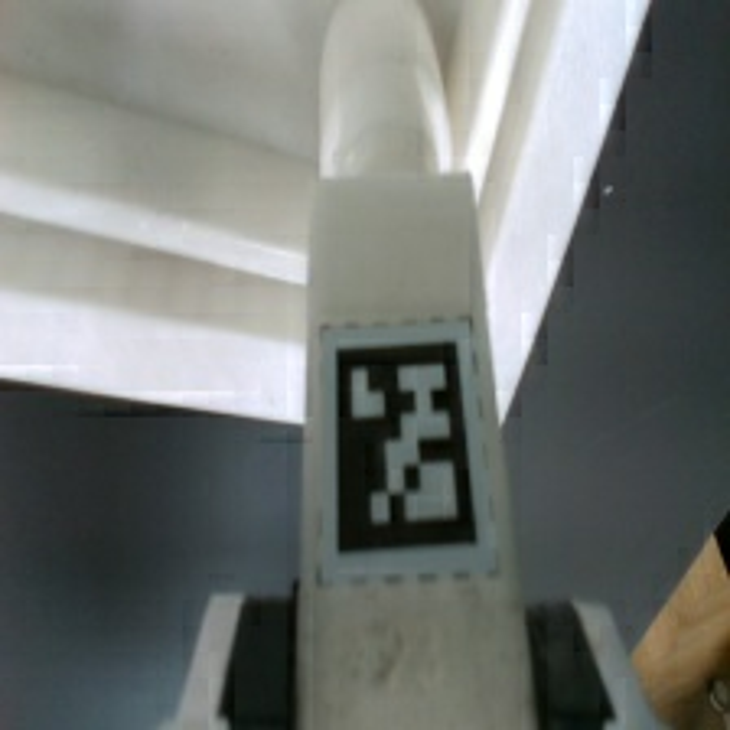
Q1. Which one is more in the foreground, point (27, 405) or point (663, 529)?
A1. Point (27, 405).

Q2. Tell me how far into the scene point (272, 373) sits, measured from the camera.
A2. 0.150 m.

Q3. distance from camera to point (298, 412)?
A3. 0.158 m.

Q4. What's the distance to point (177, 83) from the camera position?
A4. 0.144 m.

